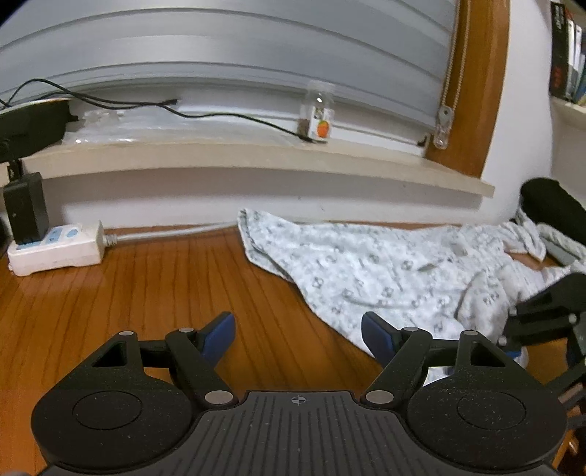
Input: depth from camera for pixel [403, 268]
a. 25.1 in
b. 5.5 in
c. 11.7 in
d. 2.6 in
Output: c.
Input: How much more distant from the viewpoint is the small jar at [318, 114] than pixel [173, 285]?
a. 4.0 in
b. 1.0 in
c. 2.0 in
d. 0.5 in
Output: a.
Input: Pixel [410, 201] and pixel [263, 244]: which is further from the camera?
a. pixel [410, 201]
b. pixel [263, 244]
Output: a.
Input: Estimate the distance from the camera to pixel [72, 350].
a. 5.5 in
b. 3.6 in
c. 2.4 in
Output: a.
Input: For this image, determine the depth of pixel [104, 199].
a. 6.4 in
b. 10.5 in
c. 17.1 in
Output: b.
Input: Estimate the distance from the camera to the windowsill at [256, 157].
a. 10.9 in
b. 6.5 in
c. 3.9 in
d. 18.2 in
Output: a.
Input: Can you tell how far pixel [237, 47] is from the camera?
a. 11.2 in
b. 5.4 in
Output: a.
